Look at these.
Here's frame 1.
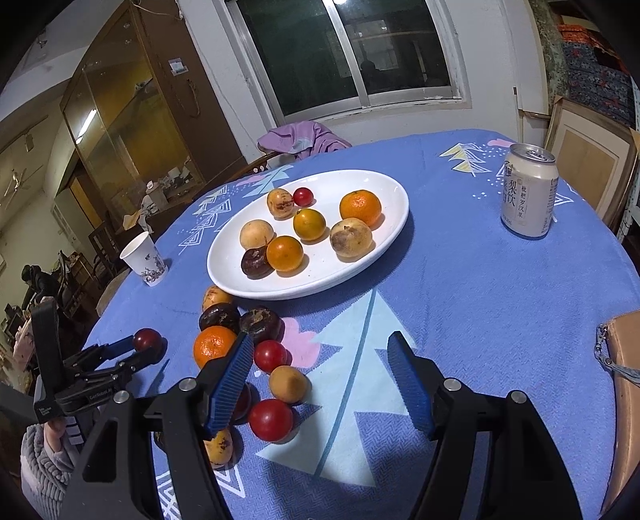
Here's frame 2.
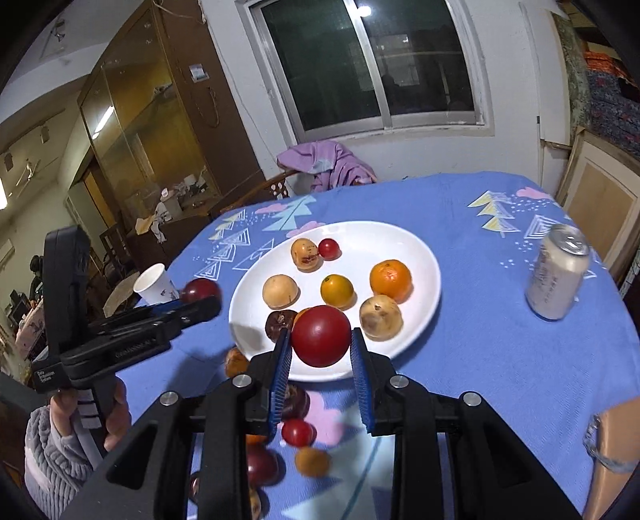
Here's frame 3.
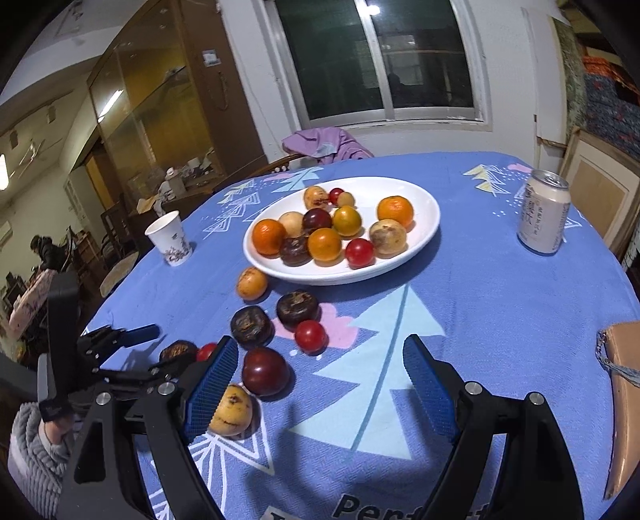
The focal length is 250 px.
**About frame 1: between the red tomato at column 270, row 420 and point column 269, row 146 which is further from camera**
Point column 269, row 146, it's more distant.

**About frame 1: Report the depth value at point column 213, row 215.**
50.8 centimetres from the camera.

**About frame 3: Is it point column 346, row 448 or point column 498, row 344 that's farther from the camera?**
Point column 498, row 344 is deeper.

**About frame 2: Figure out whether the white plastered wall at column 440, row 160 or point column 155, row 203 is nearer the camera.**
The white plastered wall at column 440, row 160 is closer.

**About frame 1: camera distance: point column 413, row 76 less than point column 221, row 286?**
no

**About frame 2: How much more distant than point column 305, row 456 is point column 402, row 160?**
101.2 centimetres more distance.

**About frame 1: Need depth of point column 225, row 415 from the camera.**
The depth is 7.3 centimetres.

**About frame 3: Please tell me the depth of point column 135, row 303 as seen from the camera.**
Approximately 33.3 centimetres.

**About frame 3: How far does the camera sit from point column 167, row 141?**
Looks like 124.7 centimetres.

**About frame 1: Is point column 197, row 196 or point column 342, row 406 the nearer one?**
That's point column 342, row 406.

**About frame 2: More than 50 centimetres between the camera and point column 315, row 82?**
yes

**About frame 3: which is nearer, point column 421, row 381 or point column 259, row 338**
Should be point column 421, row 381.

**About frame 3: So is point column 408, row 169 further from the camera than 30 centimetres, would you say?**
yes

